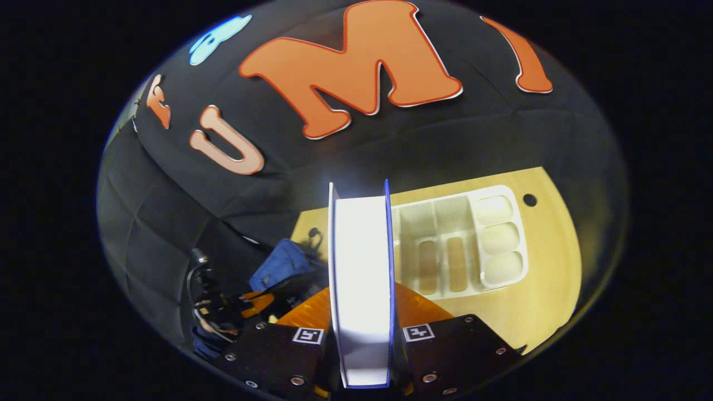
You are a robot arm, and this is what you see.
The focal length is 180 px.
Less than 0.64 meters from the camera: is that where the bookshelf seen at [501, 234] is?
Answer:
Yes.
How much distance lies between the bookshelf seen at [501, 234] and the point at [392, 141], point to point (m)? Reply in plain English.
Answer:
About 0.384 meters.
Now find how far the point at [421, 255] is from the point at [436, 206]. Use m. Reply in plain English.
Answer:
My estimate is 0.187 meters.
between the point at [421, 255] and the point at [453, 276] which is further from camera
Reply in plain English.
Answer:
The point at [421, 255] is deeper.
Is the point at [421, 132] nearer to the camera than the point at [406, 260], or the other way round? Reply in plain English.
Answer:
The point at [421, 132] is nearer the lens.
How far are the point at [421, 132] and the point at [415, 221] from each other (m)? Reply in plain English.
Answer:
0.274 meters
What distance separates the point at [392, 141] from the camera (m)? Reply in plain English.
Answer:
Maybe 0.452 meters.
